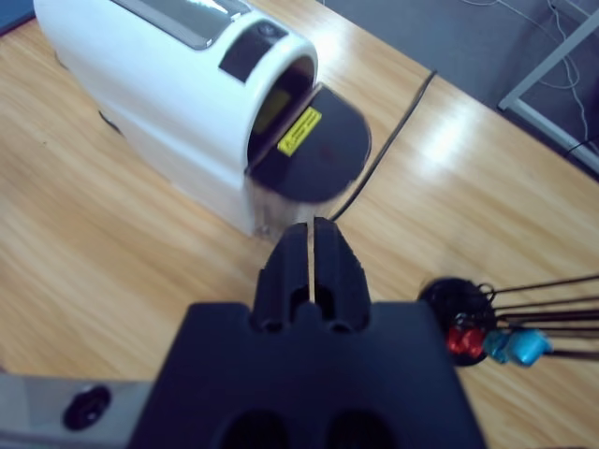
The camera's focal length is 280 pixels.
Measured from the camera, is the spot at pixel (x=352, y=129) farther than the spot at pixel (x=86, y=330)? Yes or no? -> no
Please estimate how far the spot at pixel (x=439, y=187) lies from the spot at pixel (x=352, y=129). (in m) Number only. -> 0.254
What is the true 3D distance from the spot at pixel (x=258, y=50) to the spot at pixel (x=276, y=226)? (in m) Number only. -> 0.162
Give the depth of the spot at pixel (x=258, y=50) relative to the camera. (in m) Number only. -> 0.163
